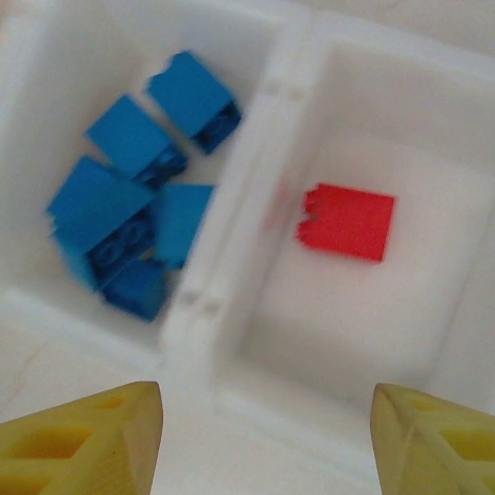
Since the red two-stud lego at <349, 219> won't move, the blue brick at <183, 201> must go to the right in the image to meet it.
Sliding the blue brick at <183, 201> over to the blue lego at <191, 95> would move it in the image in this vertical direction: up.
Horizontal move in the image needed to bring the blue lego at <191, 95> to the red two-stud lego at <349, 219>: right.
For the blue lego at <191, 95> versus the red two-stud lego at <349, 219> in the camera frame, the vertical direction is up.
